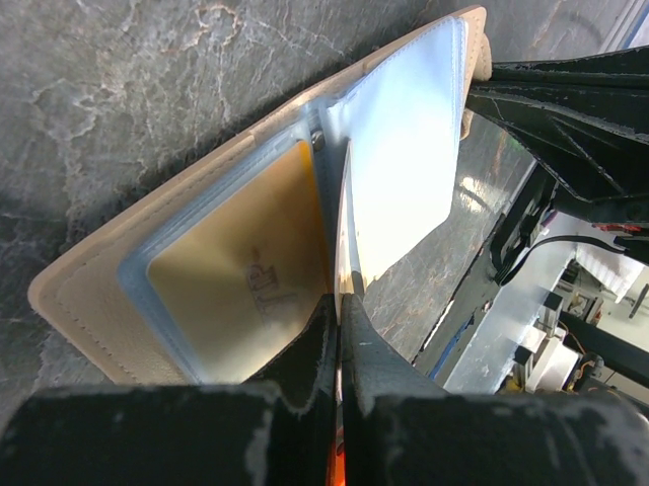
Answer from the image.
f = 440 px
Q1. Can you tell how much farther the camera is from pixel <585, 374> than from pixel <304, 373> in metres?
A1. Approximately 0.835 metres.

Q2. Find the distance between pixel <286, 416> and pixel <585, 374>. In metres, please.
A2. Approximately 1.078 metres.

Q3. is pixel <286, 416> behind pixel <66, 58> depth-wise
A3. No.

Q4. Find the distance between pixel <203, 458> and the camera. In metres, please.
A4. Approximately 0.031 metres.

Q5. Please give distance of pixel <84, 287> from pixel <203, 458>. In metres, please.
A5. Approximately 0.073 metres.

